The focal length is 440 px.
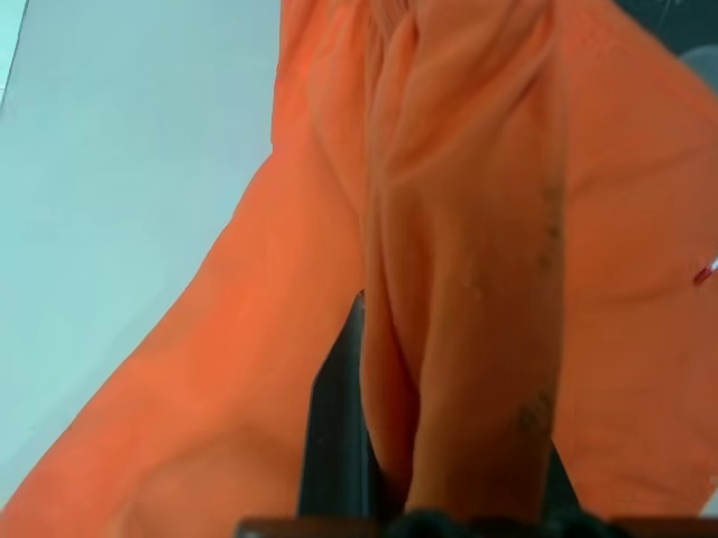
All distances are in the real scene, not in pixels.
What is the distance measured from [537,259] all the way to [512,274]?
0.01 meters

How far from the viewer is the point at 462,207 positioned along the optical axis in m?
0.09

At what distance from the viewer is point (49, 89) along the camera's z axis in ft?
1.01

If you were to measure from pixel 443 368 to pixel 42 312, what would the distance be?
26.6 cm

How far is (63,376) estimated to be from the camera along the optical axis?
0.776ft

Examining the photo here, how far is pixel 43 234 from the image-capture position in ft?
0.88

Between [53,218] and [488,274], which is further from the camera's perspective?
[53,218]

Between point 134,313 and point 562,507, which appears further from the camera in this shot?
point 134,313

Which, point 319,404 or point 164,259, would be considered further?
point 164,259

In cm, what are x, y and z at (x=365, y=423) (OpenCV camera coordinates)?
(0.1, 2.4, 6.9)

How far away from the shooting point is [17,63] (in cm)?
32.0

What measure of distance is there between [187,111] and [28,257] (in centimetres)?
13.2

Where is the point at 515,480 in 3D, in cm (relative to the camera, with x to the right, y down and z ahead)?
(2.4, 3.3, 6.7)

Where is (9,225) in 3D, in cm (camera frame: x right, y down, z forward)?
(-22.3, -2.8, 27.5)

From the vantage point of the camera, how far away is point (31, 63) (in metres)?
0.32

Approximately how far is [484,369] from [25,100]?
37.6 centimetres

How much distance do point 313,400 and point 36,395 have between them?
0.24 m

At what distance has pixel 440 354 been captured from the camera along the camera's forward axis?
0.236ft

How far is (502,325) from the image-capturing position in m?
0.07

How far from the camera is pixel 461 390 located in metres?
0.07

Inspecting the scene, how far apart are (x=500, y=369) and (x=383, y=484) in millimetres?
26
